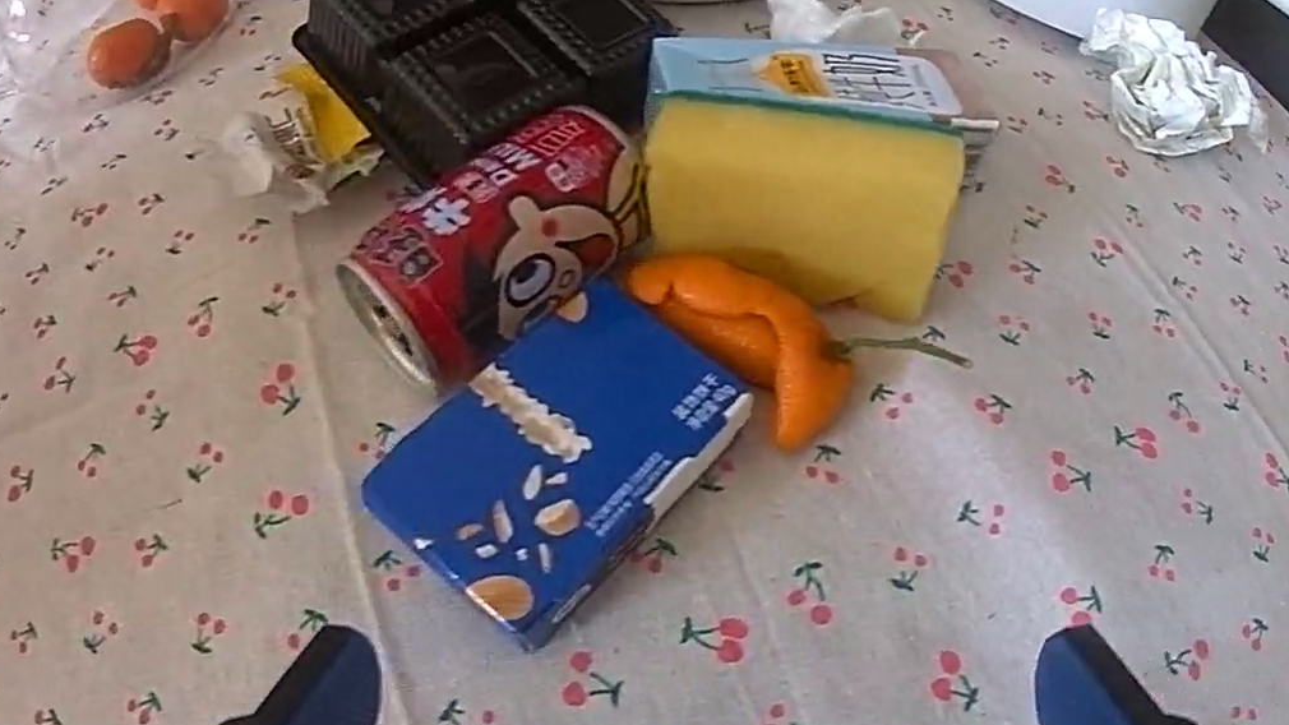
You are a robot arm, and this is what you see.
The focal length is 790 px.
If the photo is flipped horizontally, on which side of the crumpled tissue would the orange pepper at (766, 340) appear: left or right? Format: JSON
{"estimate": "right"}
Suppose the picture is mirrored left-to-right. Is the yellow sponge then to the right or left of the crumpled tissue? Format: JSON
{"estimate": "right"}
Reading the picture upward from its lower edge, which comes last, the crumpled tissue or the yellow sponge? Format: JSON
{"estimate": "the crumpled tissue"}
